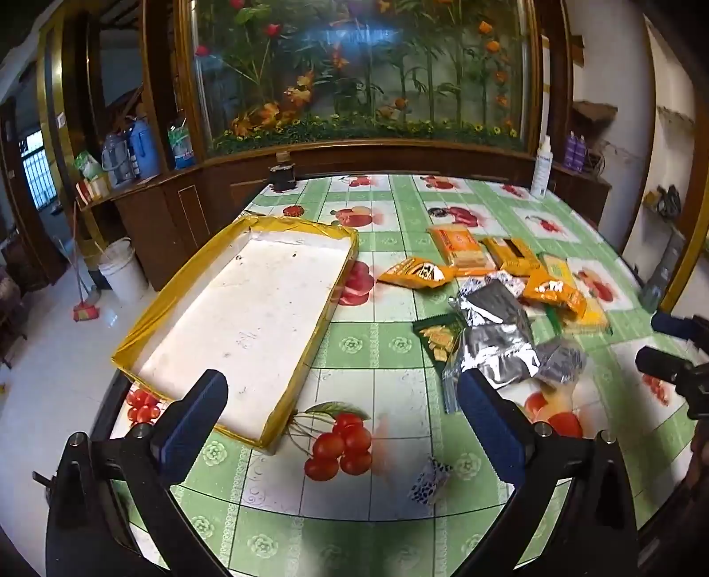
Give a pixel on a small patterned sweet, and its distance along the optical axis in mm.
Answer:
(428, 482), 147 mm

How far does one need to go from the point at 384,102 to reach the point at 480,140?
1.743ft

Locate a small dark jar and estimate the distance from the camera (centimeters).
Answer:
[283,173], 58.9 centimeters

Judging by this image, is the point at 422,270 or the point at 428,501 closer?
the point at 428,501

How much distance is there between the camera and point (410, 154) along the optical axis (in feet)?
3.928

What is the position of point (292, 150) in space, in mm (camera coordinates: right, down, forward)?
(-288, -656, 1157)

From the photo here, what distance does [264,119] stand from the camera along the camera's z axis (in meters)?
1.105

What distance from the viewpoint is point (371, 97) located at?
109.1 centimetres

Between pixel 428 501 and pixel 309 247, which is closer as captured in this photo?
pixel 428 501

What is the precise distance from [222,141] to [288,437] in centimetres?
146.8

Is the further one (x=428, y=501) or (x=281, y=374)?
(x=281, y=374)

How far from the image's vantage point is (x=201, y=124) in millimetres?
1075

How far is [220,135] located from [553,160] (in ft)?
6.134

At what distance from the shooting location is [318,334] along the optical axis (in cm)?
24.3

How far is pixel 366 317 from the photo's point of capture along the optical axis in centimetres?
29.2

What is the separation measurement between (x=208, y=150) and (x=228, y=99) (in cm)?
29.9

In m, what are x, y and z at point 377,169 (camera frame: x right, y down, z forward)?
(0.115, -0.580, 1.250)

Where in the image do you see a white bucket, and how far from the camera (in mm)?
(120,269), 1279 mm

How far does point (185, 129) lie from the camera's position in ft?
3.434

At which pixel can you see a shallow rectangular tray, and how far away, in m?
(177,306), 0.279 m

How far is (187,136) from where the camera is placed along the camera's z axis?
3.512 ft
